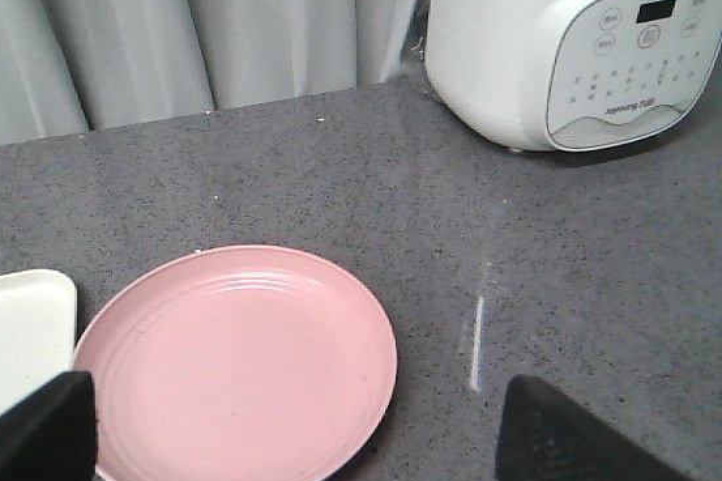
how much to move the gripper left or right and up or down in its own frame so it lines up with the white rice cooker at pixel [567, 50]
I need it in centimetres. Right: 19.7 centimetres / up: 4.2 centimetres
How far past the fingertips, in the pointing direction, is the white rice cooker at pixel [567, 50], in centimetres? Around 39.6 centimetres
